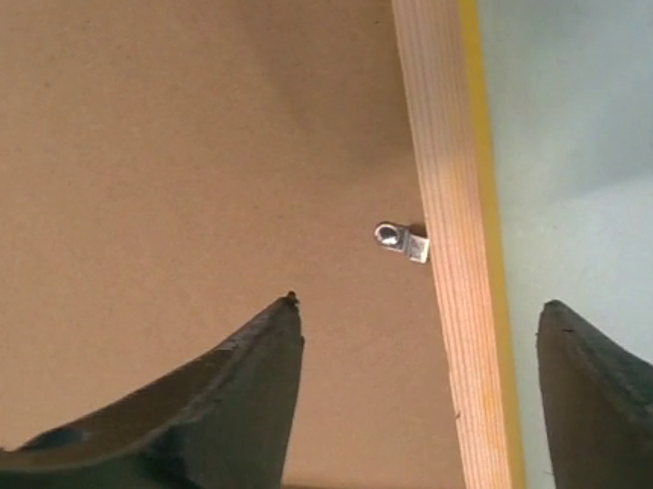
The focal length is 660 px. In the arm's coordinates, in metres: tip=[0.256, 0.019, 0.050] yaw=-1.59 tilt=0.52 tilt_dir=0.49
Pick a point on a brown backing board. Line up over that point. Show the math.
Brown backing board: pixel (96, 158)
Going straight down, the gripper lands at: (446, 259)
Gap right in the picture ≈ -0.115 m
Gap up in the picture ≈ 0.014 m
Picture right, in the arm's axes = (cos(yaw), sin(yaw)) = (cos(-1.59), sin(-1.59)) = (-0.019, -1.000)
Picture up, in the arm's axes = (-sin(yaw), cos(yaw)) = (1.000, -0.019)
Move = gap right · picture right + gap up · picture up = -0.115 · (-0.019, -1.000) + 0.014 · (1.000, -0.019) = (0.016, 0.115) m
New position = tip + move = (0.256, 0.019) + (0.016, 0.115) = (0.272, 0.134) m
Distance to move = √(0.016² + 0.115²) = 0.116 m
Already lined up (within 0.02 m)? 0.116 ≥ 0.02, so no
